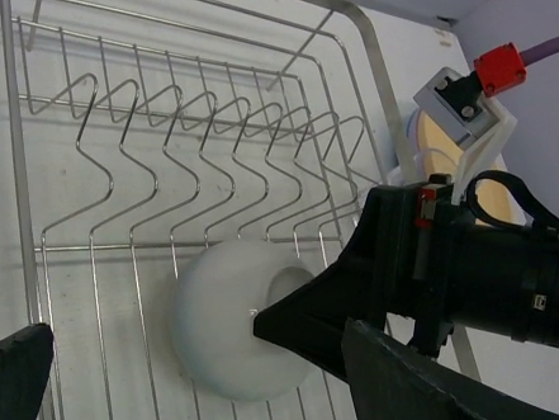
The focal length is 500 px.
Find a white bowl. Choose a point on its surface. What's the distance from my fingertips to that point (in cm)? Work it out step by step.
Where the fingertips would meet: at (203, 324), depth ~ 14.8 cm
White bowl: at (238, 277), depth ~ 31.8 cm
Forward = object depth - fingertip depth = 31.8 - 14.8 = 17.0 cm
Right of the fingertips ~ 1.3 cm
Down from the fingertips ~ -0.2 cm
Straight-line distance = sqrt(forward**2 + right**2 + down**2) = sqrt(17.0**2 + 1.3**2 + (-0.2)**2) = 17.1 cm
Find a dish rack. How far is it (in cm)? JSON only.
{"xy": [185, 121], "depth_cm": 43.2}
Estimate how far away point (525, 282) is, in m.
0.230
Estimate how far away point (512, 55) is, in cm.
21.9
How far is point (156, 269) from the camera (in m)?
0.375
